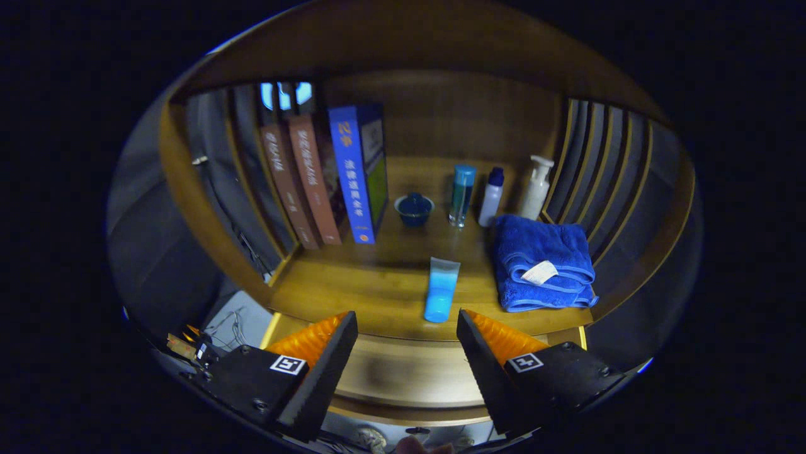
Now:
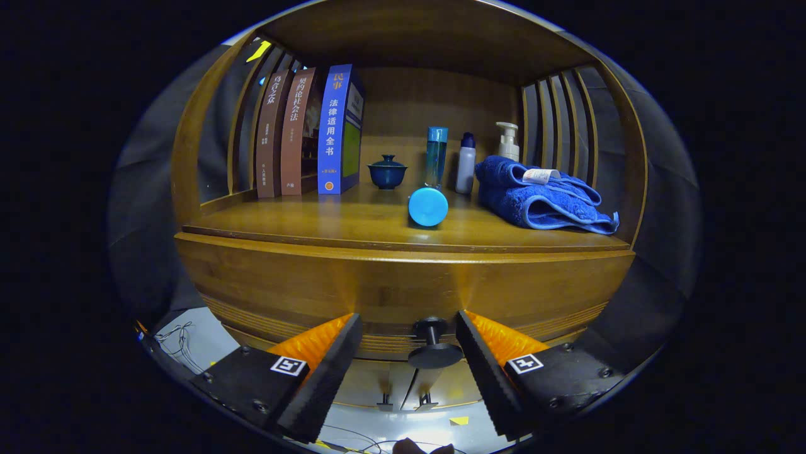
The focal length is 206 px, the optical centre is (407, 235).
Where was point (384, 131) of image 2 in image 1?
[409, 153]
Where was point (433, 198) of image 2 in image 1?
[439, 311]
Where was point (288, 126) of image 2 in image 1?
[310, 190]
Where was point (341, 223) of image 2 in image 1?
[384, 314]
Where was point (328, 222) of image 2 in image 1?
[375, 312]
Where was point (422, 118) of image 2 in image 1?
[450, 136]
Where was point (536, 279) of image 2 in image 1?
hidden
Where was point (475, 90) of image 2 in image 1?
[510, 98]
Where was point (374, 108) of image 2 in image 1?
[394, 126]
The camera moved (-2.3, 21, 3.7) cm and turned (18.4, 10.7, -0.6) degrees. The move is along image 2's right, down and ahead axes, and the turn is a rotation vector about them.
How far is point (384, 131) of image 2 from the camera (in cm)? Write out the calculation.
In image 1: (409, 153)
Lens distortion: too large to triangulate
Depth ≈ 41.6 cm
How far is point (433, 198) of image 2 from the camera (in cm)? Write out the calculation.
In image 1: (439, 311)
Lens distortion: too large to triangulate
Depth ≈ 15.7 cm
